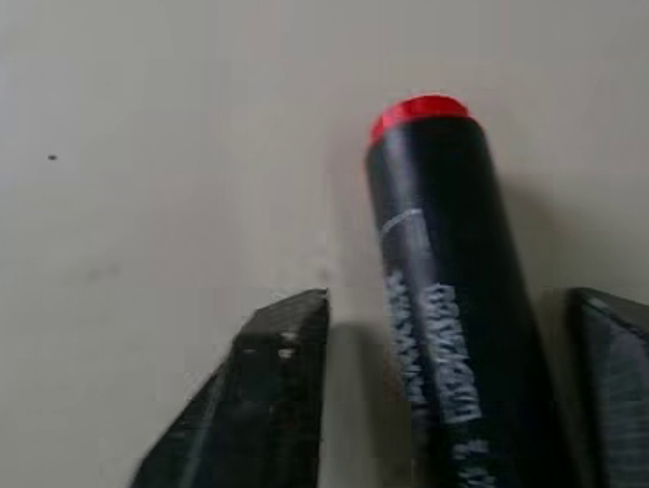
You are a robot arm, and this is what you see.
Input: Are the camera and the bench near [31, 48] more than 9 centimetres apart?
Output: yes
Input: How far away does the red marker near [451, 346] sit from the point where this was shot? Answer in a sentence.
Output: The camera depth at the red marker near [451, 346] is 9.0 centimetres.
Input: For this image, determine the depth of point [215, 261]. Answer in a sentence.
Output: Relative to the camera, point [215, 261] sits at a depth of 11.1 centimetres.
Input: Could you work out the distance between the red marker near [451, 346] and point [371, 348]? Answer in a sentence.
Output: The distance of the red marker near [451, 346] from point [371, 348] is about 1.4 centimetres.
